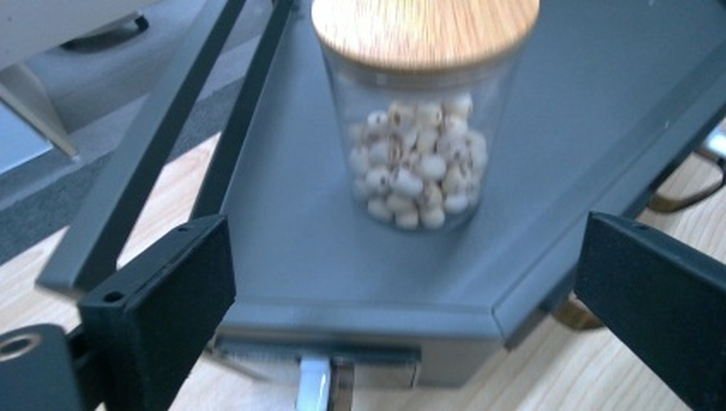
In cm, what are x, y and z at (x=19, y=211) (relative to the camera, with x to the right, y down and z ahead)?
(-112.8, 1.7, 121.1)

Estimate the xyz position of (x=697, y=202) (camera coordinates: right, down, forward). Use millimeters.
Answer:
(200, -2, 221)

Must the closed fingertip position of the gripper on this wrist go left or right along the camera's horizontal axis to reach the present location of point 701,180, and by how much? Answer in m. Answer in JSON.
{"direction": "right", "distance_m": 0.252}

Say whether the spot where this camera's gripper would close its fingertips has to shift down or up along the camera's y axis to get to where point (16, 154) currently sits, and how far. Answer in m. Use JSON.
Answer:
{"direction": "up", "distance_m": 0.179}

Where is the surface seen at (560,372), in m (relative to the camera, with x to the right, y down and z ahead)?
(0.112, 0.094, 0.209)

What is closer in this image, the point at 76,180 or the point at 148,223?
the point at 148,223

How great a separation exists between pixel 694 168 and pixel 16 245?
157.5 cm

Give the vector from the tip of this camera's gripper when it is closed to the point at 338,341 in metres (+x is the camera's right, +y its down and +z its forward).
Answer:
(-0.018, 0.040, 0.015)

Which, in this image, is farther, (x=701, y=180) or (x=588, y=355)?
(x=701, y=180)

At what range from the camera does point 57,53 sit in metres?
1.80

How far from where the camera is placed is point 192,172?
0.34 m

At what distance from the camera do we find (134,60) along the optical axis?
1.72 meters

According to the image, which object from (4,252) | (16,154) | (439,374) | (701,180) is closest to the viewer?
(439,374)

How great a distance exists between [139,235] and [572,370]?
12.57 inches

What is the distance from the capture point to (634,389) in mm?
201

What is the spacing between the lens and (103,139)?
1.40 metres

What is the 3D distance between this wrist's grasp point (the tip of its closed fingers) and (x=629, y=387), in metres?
0.19

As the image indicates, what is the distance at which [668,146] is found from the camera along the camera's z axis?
6.61 inches

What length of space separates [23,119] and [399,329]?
1.56 metres

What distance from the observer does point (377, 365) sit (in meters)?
0.13

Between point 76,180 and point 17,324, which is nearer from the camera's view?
point 17,324

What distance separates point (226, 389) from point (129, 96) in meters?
1.71

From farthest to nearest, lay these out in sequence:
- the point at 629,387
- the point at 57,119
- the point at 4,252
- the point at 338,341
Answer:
the point at 57,119 → the point at 4,252 → the point at 629,387 → the point at 338,341

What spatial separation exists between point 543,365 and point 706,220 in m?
0.17

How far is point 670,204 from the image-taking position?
21.4 cm

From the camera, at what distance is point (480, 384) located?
21.0cm

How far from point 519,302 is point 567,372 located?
4.66 inches
